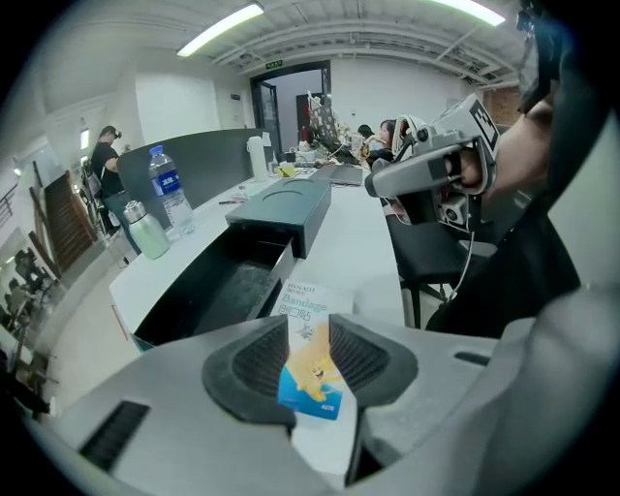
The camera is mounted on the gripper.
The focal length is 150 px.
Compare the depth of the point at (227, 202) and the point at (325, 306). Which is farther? point at (227, 202)
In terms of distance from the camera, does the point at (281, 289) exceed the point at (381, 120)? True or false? false
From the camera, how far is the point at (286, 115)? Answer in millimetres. 2767
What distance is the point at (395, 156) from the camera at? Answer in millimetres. 1005
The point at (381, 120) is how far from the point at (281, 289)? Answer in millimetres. 3646
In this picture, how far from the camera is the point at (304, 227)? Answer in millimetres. 203
